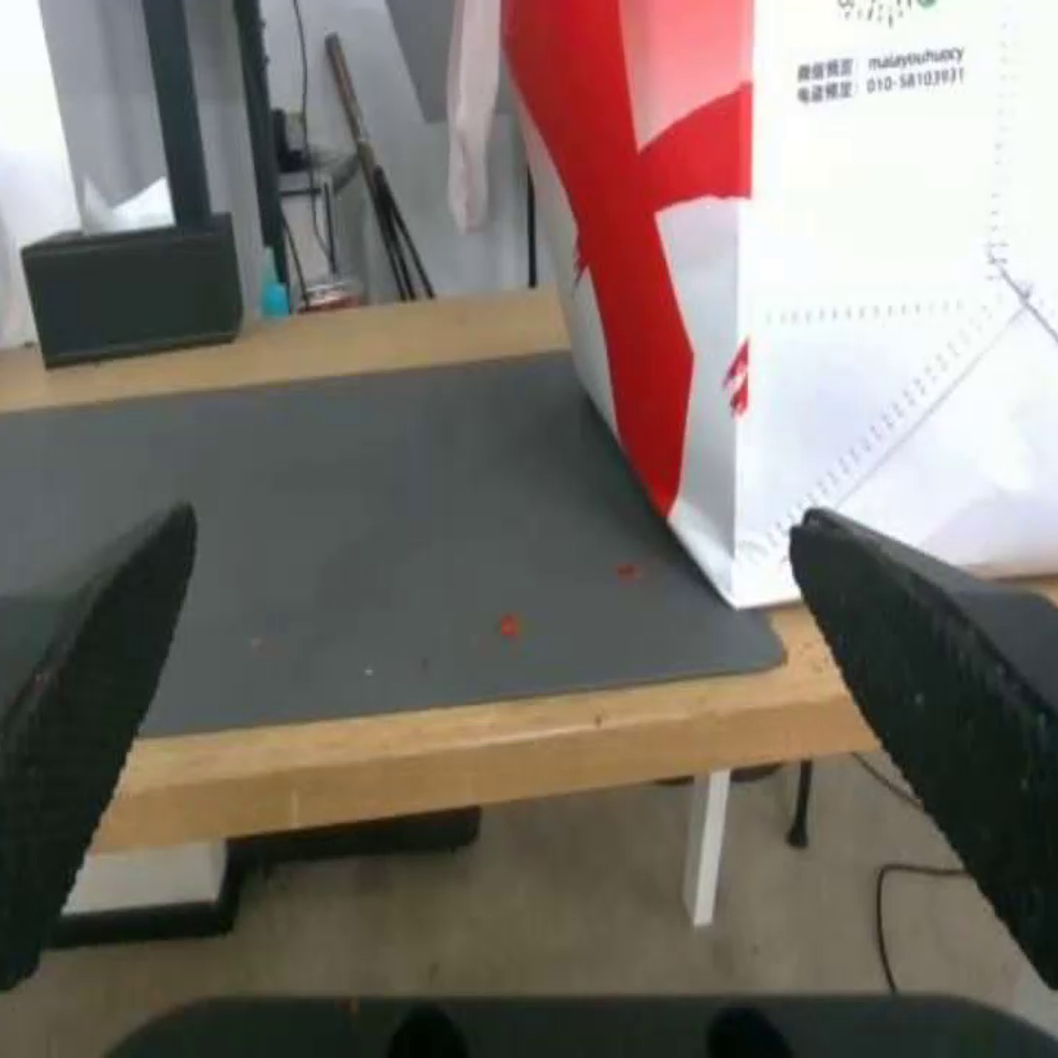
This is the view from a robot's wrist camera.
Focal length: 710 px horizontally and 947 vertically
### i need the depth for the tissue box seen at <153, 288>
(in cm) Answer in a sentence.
The z-distance from the camera to the tissue box seen at <153, 288> is 73.9 cm.

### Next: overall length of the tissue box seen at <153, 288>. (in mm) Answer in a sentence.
Judging from the image, the tissue box seen at <153, 288> is about 210 mm long.

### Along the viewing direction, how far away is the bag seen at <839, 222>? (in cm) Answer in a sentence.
The bag seen at <839, 222> sits 26.2 cm from the camera.

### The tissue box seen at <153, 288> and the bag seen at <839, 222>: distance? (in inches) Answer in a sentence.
The segment joining the tissue box seen at <153, 288> and the bag seen at <839, 222> has a length of 26.0 in.

